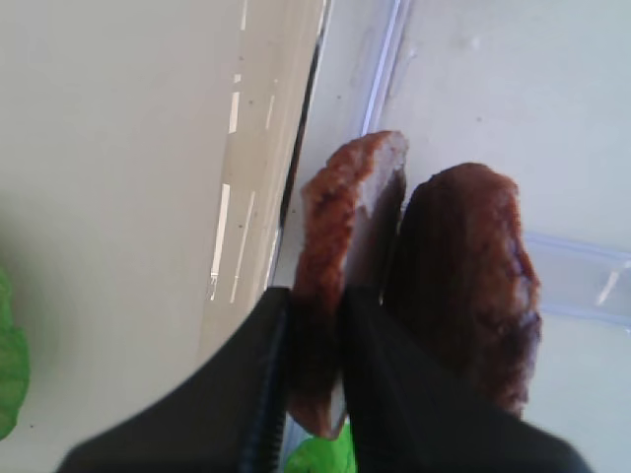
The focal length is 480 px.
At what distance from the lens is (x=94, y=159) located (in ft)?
0.593

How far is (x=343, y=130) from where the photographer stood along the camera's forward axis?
0.184m

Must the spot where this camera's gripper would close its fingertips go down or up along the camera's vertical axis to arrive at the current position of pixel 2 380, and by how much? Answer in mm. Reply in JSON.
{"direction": "down", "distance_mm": 35}

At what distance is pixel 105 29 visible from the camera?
0.167 m

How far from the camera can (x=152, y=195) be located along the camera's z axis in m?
0.186

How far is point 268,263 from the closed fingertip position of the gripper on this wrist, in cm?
7.9

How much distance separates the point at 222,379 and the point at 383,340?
31mm

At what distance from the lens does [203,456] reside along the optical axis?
5.4 centimetres

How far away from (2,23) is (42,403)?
0.507ft

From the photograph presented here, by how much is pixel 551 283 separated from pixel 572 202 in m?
0.036

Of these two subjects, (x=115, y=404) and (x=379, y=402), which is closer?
(x=379, y=402)

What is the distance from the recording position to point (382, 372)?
79mm

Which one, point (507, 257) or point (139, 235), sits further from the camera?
point (139, 235)

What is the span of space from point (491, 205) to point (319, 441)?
0.142 metres

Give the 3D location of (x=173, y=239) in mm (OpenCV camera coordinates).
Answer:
(-58, 8, 192)

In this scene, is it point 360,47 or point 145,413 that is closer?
point 145,413

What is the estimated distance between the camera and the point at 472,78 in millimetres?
181

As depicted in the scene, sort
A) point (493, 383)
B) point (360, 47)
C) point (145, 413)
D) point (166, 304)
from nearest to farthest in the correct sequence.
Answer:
point (145, 413) → point (493, 383) → point (360, 47) → point (166, 304)

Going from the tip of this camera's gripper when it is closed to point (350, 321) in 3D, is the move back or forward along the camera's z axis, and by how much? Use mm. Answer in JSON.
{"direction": "back", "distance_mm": 20}

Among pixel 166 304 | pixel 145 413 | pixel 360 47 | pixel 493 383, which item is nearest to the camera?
pixel 145 413

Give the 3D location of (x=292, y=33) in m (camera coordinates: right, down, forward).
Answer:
(-0.009, -0.067, 0.171)

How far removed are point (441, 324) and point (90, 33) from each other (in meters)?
0.150

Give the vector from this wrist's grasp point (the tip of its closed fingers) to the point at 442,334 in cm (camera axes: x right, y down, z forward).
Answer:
(3.3, 0.5, 0.4)

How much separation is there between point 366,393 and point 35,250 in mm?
161

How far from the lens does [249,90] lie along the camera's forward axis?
177 millimetres

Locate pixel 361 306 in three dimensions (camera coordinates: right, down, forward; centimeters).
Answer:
(0.9, 1.9, 10.5)

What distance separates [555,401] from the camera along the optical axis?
0.229 metres
